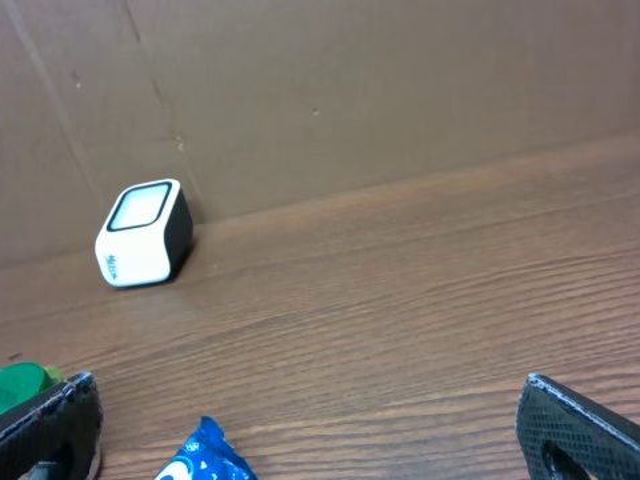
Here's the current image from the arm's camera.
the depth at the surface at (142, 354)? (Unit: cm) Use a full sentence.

The depth of the surface at (142, 354) is 39.9 centimeters.

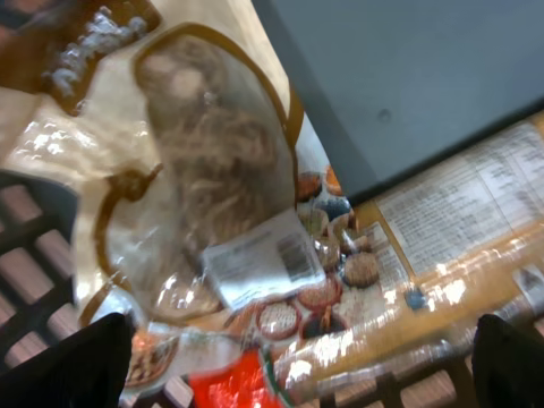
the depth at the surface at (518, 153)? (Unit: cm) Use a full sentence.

The depth of the surface at (518, 153) is 16.5 centimeters.

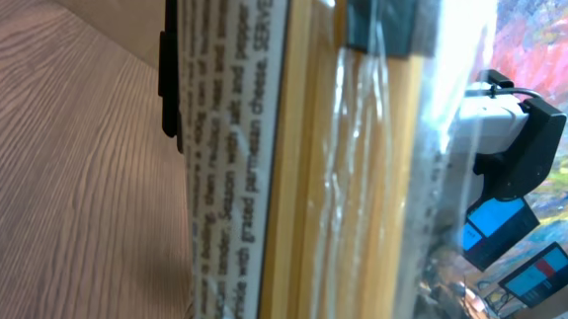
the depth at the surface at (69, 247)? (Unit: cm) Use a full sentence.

The depth of the surface at (69, 247) is 33.1 centimeters.

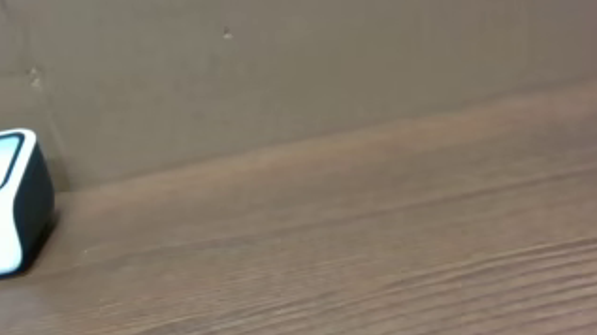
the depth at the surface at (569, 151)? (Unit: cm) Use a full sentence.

The depth of the surface at (569, 151) is 51.4 centimeters.

